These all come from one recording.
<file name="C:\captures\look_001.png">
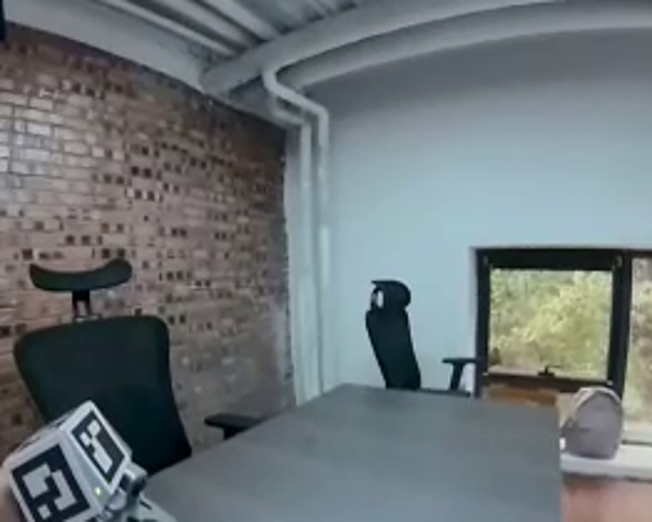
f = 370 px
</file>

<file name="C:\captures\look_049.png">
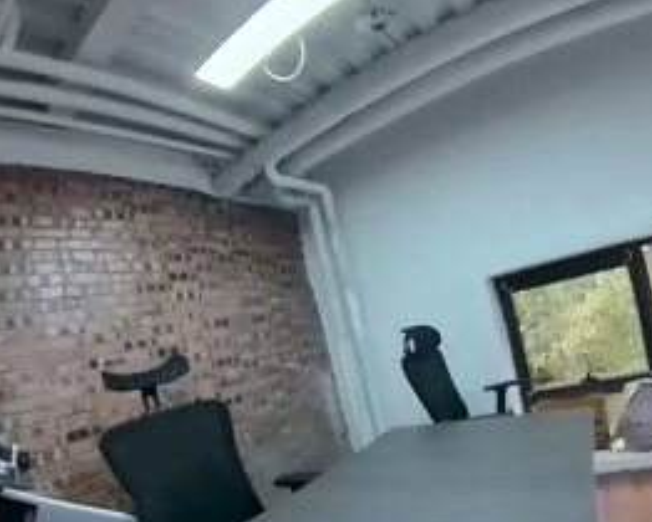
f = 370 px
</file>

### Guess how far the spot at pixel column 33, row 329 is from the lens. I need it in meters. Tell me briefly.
That's 1.40 metres.

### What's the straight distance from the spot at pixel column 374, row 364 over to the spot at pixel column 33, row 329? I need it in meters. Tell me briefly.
Roughly 1.91 metres in a straight line.

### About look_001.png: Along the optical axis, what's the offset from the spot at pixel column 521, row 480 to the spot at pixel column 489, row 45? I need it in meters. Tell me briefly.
It's 1.47 metres deeper.

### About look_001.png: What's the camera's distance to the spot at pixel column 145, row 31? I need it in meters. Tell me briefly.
Its depth is about 1.85 metres.

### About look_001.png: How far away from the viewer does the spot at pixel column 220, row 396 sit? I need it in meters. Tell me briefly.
Looks like 2.07 metres.

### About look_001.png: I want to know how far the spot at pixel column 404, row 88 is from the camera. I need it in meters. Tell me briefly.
Its depth is about 2.28 metres.

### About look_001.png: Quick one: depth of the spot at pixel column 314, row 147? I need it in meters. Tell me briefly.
Estimated at 2.36 metres.

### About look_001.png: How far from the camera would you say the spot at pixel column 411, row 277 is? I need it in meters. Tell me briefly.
2.23 metres.

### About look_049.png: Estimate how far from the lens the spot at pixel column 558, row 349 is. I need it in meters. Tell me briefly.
Depth: 1.95 metres.

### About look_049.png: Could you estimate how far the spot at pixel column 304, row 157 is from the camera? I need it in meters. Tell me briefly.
2.34 metres or so.

